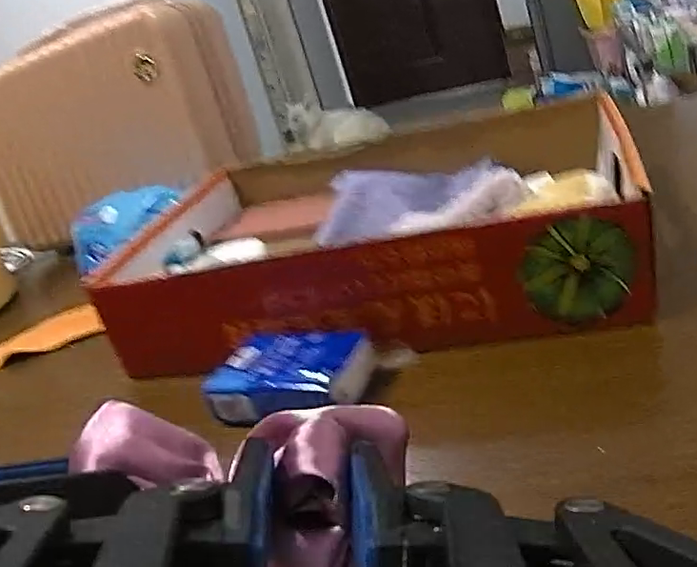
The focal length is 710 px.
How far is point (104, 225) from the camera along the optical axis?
629 mm

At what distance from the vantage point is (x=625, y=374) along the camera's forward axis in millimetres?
304

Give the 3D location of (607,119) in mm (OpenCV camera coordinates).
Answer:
(182, -114, 465)

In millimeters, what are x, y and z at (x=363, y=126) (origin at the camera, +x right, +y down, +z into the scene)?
(84, -851, 3785)

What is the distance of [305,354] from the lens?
353 millimetres

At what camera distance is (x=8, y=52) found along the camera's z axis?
2.925 metres

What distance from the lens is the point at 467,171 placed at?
531mm

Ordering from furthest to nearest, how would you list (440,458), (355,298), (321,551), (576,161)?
(576,161) → (355,298) → (440,458) → (321,551)

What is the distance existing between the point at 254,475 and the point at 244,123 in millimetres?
695

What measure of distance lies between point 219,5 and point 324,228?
3104 mm

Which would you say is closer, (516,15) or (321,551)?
(321,551)

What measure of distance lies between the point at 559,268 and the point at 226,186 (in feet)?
1.108

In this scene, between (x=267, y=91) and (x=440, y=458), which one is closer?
(x=440, y=458)

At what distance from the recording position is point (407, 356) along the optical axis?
369 mm

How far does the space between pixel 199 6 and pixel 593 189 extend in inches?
19.96

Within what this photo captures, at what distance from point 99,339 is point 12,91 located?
1.175ft

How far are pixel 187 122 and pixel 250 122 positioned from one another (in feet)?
0.394

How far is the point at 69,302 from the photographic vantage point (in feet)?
2.042

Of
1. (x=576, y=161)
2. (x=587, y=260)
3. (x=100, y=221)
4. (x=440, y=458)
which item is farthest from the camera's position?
(x=100, y=221)

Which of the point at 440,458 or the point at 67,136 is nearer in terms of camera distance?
the point at 440,458

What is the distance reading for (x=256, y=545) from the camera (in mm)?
93

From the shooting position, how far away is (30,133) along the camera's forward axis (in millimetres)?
713

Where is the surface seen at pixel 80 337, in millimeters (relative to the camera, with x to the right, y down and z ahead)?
(-209, 43, 526)
